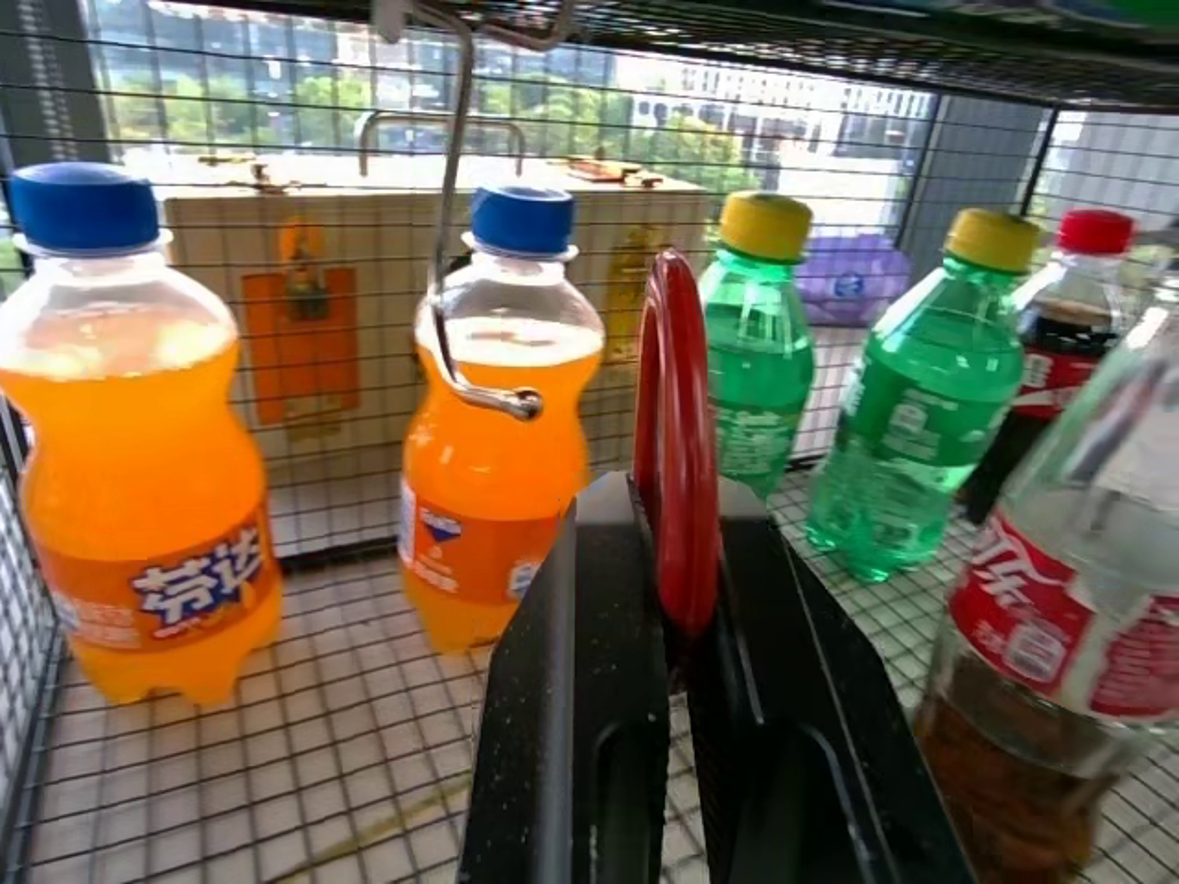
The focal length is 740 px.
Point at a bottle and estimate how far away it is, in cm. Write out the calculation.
Position in the image: (144, 479)
Edge pixels: (84, 162), (179, 692)
Span in the image = sqrt((179 - 84)**2 + (692 - 162)**2) = 538 px
Real span ~ 15.3 cm
Distance from the camera = focal length * real span / span in the image = 740 * 15.3 / 538 = 21.0 cm
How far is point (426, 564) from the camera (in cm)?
24.4
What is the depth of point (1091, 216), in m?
0.338
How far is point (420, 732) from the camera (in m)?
0.238
